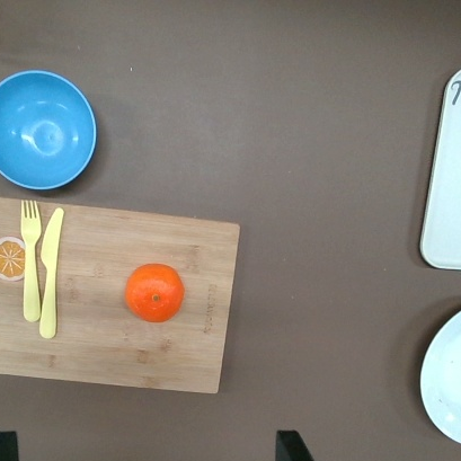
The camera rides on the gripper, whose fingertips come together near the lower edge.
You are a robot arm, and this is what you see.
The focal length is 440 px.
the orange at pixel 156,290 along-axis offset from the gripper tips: 364 millimetres.
